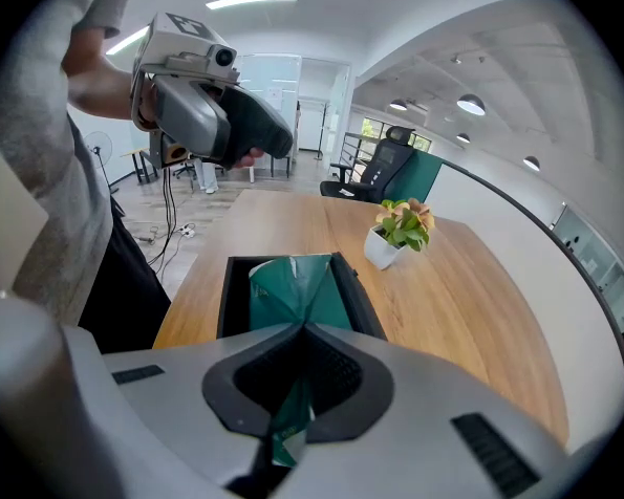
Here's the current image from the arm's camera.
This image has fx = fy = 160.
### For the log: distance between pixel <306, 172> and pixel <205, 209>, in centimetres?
231.7

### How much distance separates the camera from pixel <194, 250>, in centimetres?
123.9

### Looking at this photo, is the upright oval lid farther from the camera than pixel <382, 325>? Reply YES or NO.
not in view

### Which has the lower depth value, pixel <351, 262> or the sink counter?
not in view

